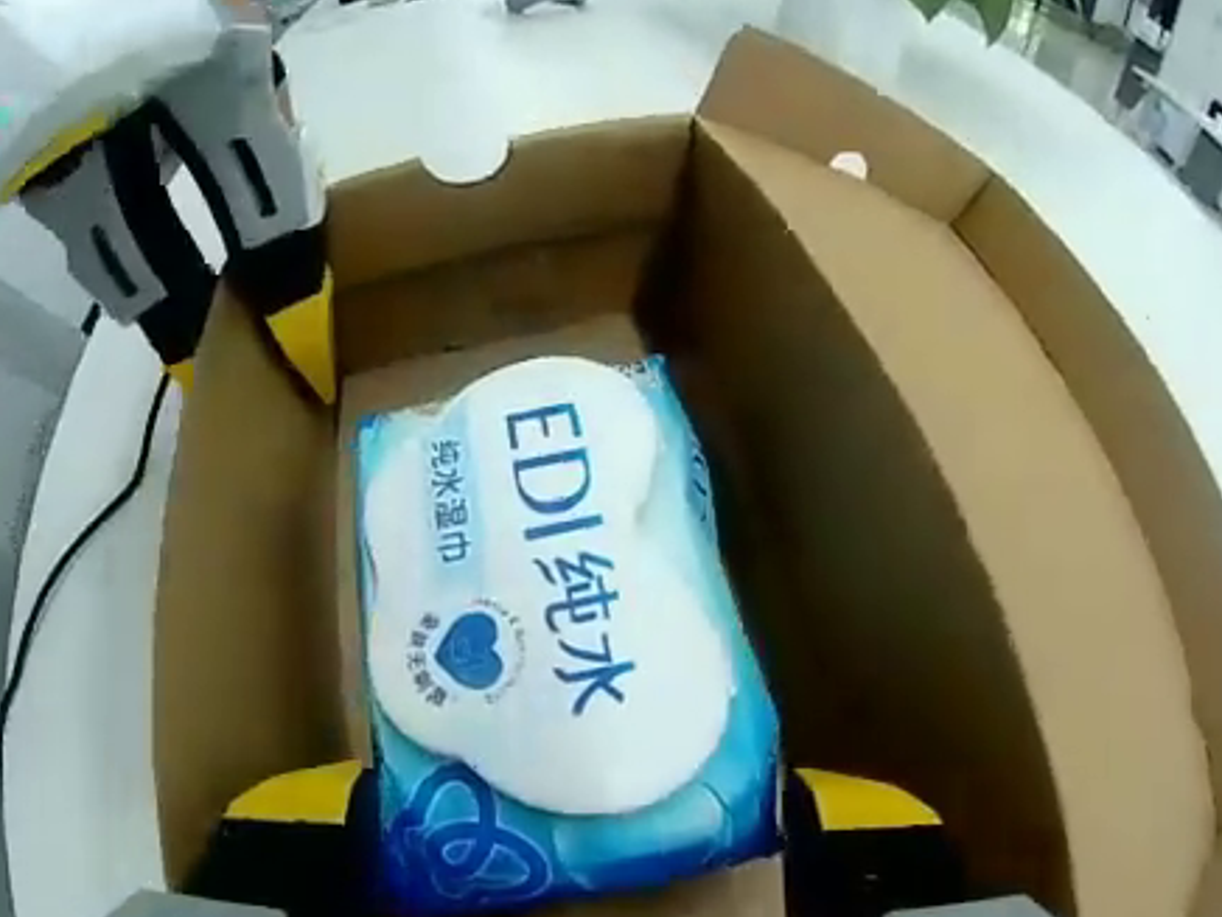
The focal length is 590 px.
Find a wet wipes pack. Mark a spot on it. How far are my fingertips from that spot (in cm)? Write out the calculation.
Where the fingertips would meet: at (612, 753), depth ≈ 12.8 cm
Wet wipes pack: at (570, 710), depth ≈ 10.7 cm
Ahead = object depth - fingertip depth = 10.7 - 12.8 = -2.1 cm
Right of the fingertips ≈ -1.0 cm
Down from the fingertips ≈ -1.8 cm
Distance = √(ahead² + right² + down²) = √((-2.1)² + (-1.0)² + (-1.8)²) = 2.9 cm
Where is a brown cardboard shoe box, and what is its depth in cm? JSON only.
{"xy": [982, 548], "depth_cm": 8.7}
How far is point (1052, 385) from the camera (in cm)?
15.6
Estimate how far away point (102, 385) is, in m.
0.254
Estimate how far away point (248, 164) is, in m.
0.114
